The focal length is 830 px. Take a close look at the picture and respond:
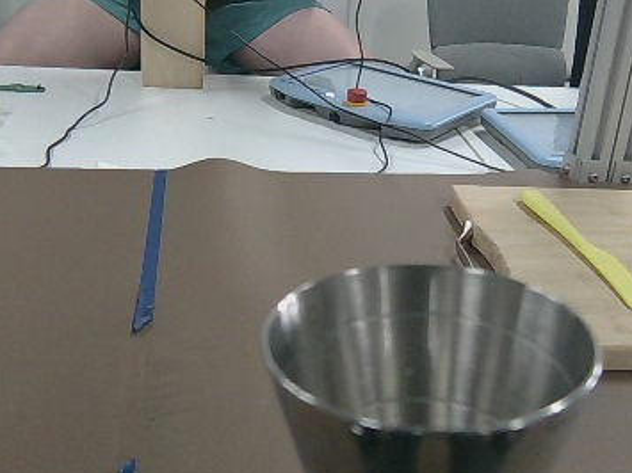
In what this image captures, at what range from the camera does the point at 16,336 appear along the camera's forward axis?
0.48m

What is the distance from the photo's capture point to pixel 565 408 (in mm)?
215

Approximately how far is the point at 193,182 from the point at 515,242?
27.0 centimetres

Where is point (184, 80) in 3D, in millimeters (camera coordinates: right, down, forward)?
(-206, -243, 1289)

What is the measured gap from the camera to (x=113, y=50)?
4.679ft

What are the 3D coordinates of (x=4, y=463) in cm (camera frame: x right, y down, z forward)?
(-14.1, 10.2, 39.1)

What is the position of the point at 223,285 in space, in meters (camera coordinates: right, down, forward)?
(-0.060, 0.032, 0.547)

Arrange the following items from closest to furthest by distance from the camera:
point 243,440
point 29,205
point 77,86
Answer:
1. point 243,440
2. point 29,205
3. point 77,86

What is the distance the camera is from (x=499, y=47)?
7.524ft

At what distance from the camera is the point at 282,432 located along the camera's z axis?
0.42 metres

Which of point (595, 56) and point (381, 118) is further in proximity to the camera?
point (381, 118)

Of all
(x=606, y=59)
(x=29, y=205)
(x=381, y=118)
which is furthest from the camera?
(x=381, y=118)

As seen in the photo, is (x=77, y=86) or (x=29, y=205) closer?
(x=29, y=205)

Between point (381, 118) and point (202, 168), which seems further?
point (381, 118)

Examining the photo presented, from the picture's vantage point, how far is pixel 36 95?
3.987 ft

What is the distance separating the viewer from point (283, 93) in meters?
1.24

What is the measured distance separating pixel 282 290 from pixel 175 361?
3.96 inches

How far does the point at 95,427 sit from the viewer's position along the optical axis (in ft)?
1.37

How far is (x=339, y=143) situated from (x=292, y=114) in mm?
129

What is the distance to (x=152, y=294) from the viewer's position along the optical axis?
1.739 ft

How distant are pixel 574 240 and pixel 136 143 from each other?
25.35 inches

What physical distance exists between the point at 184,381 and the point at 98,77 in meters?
0.97

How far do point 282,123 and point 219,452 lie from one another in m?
0.81
